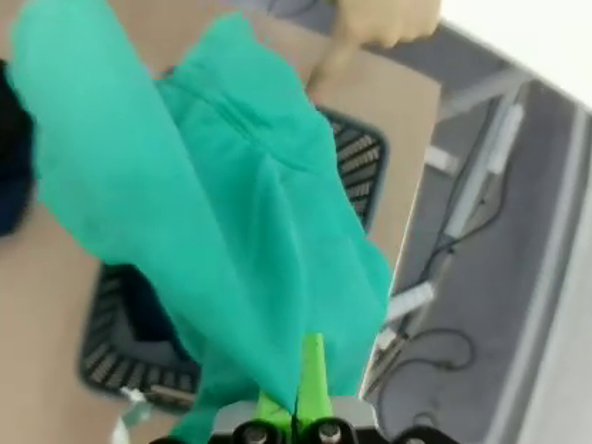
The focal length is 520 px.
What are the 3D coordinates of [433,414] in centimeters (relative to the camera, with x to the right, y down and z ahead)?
(44.4, 62.0, 155.9)

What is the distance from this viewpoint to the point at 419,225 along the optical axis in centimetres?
158.4

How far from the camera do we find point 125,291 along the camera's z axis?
513 mm

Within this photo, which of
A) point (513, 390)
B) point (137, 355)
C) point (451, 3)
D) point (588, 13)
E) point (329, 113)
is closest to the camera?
point (329, 113)

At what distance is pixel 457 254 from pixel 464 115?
0.459 m

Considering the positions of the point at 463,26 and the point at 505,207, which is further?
the point at 505,207

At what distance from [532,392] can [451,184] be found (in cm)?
75.9

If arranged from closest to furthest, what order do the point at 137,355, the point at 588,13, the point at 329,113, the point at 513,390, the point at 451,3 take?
the point at 329,113
the point at 137,355
the point at 451,3
the point at 588,13
the point at 513,390

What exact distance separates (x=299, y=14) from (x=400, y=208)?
113.7cm

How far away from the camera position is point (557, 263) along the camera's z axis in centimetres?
165.3

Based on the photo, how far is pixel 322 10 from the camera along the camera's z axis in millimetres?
1567

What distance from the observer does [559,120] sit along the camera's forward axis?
5.706 ft

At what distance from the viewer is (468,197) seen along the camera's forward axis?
5.316 ft

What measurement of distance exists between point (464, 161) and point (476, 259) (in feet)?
1.060

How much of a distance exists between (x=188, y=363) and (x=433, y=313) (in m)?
1.176

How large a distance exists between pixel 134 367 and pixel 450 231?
1.279 metres

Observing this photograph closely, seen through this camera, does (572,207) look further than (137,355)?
Yes

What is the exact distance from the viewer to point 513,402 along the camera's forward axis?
1598mm

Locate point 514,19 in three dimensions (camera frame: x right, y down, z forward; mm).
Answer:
(316, -303, 677)

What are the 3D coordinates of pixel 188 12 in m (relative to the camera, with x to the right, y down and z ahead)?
(-0.127, -0.249, 0.572)

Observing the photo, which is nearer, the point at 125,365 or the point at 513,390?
the point at 125,365

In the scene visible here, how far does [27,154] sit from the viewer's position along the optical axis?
1.648ft

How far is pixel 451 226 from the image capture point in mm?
1604
